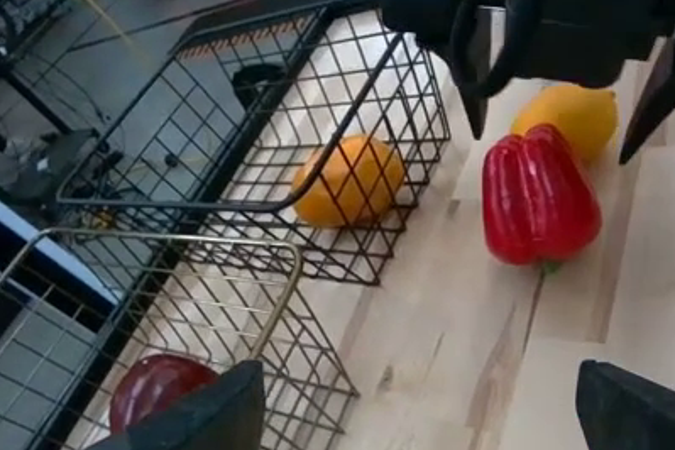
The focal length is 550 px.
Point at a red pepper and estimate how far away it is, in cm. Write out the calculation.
Position in the image: (540, 203)
Edge pixels: (511, 136), (555, 261)
Apparent size = √((555 - 511)² + (261 - 136)²) = 133 px
Real size ≈ 7.8 cm
Distance from the camera = focal length × real size / apparent size = 550 × 7.8 / 133 = 32.3 cm
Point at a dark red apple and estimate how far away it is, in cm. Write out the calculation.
Position in the image: (163, 376)
Edge pixels: (111, 405), (197, 362)
Apparent size = √((197 - 111)² + (405 - 362)²) = 96 px
Real size ≈ 5.8 cm
Distance from the camera = focal length × real size / apparent size = 550 × 5.8 / 96 = 33.2 cm
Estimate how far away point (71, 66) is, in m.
4.123
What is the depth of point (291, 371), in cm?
39.6
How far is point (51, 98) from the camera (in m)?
3.591
